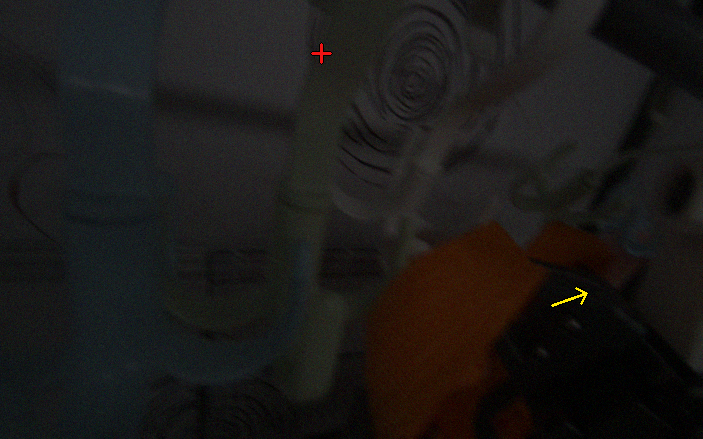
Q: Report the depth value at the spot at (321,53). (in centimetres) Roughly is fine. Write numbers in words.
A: seven centimetres
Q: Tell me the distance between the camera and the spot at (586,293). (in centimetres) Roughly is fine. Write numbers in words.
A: fourteen centimetres
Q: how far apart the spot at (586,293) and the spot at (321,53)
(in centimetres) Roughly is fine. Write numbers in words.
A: fifteen centimetres
